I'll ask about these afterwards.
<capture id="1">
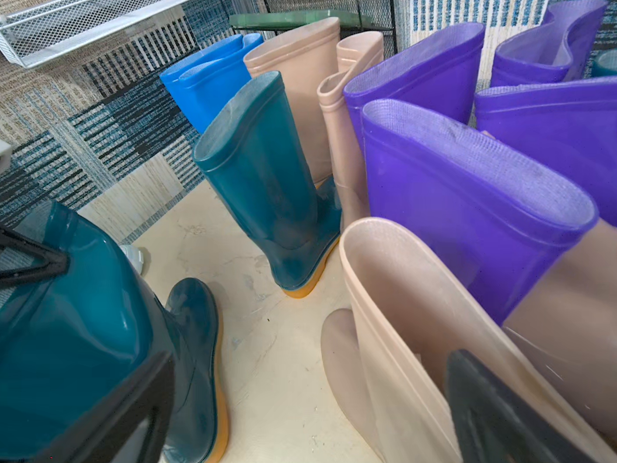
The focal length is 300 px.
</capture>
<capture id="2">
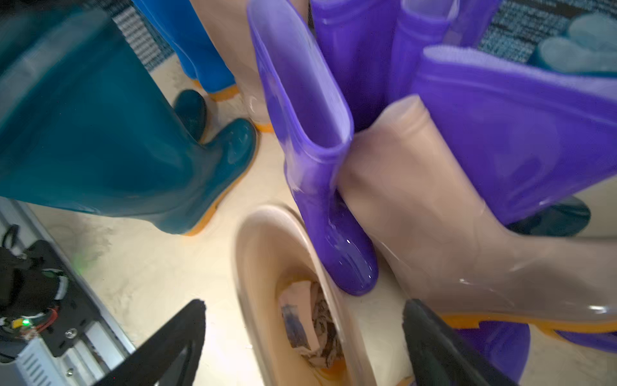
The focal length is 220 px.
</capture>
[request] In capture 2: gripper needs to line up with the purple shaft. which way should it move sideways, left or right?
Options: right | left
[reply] right
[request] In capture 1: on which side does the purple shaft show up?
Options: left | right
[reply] right
